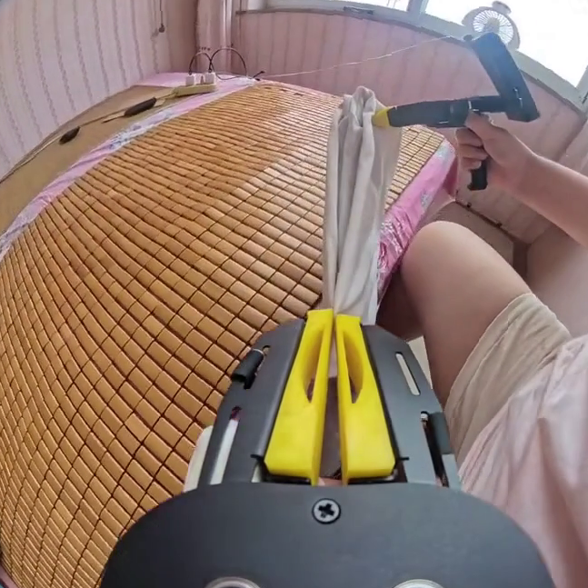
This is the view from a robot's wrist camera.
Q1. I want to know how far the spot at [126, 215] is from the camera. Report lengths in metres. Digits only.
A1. 0.514

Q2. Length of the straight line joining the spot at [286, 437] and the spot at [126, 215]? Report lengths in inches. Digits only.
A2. 24.8

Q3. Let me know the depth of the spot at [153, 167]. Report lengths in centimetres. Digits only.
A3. 61.5

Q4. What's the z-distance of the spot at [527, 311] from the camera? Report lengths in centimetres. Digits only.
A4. 23.3

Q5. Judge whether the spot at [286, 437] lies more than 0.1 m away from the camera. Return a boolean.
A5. False

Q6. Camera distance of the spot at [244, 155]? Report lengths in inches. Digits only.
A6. 24.3

